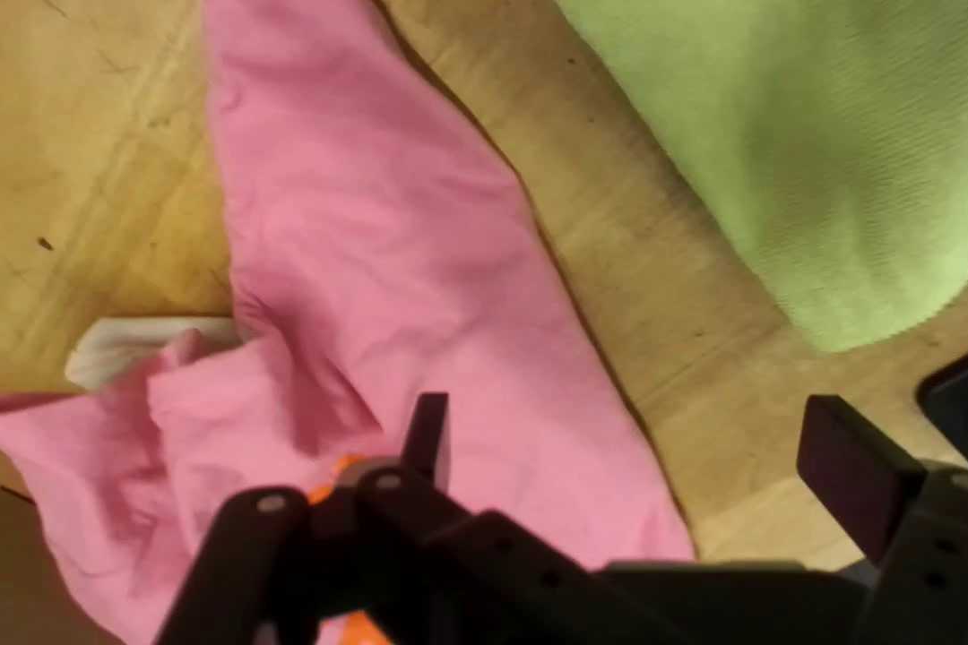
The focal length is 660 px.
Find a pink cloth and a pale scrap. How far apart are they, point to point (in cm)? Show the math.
Pink cloth: pixel (430, 269), depth ≈ 25.0 cm
Pale scrap: pixel (119, 350), depth ≈ 29.6 cm
Difference in the image plane ≈ 14.9 cm
Depth difference = 29.6 − 25.0 = 4.6 cm
Straight-line distance = √(difference in the image plane² + depth difference²) = √(14.9² + 4.6²) = 15.6 cm
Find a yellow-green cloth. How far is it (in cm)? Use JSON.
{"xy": [850, 142], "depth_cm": 20.2}
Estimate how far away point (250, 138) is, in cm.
23.1
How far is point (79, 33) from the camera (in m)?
0.224
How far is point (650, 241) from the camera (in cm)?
25.6
